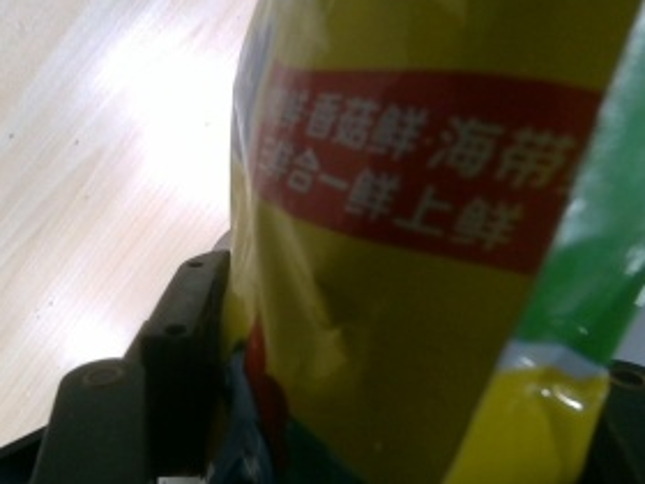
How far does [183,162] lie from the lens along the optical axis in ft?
1.039

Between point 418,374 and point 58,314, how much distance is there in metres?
0.285

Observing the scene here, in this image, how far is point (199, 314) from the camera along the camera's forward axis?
0.083 metres

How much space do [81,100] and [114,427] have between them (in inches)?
7.93

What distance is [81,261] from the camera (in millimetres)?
276

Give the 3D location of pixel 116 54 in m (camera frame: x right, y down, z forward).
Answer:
(-0.095, -0.087, 0.227)

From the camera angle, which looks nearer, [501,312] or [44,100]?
[501,312]

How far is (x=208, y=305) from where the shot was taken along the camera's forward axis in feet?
0.286

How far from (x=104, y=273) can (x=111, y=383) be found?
0.849ft

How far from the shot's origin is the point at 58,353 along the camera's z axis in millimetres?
304

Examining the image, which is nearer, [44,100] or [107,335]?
[44,100]

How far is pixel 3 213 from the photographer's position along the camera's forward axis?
212 millimetres

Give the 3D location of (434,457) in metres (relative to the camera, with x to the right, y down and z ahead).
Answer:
(0.012, 0.023, 0.053)

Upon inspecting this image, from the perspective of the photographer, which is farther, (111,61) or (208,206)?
(208,206)

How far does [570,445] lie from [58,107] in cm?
22.5

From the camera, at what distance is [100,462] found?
0.054 m

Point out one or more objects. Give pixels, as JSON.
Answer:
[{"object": "bag", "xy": [399, 208]}]

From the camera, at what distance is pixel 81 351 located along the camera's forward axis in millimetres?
325
